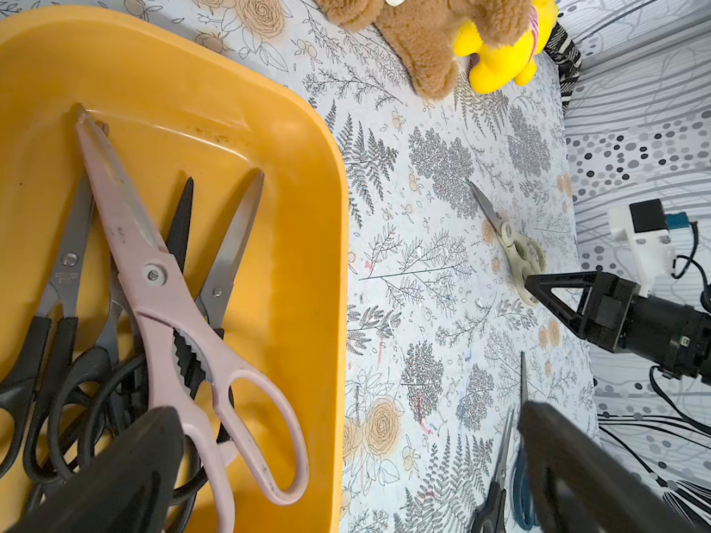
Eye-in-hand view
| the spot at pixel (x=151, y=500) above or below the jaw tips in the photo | below |
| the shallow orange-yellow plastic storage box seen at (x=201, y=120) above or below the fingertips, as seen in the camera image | above |
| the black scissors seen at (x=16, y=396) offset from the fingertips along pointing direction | 3.9 centimetres |
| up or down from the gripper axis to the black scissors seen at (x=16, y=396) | down |
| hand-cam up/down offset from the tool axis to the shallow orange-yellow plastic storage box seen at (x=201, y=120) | up: 3.6 centimetres |
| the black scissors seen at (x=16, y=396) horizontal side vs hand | left |
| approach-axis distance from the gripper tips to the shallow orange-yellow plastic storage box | 15.2 centimetres |
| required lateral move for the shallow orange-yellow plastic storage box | left |
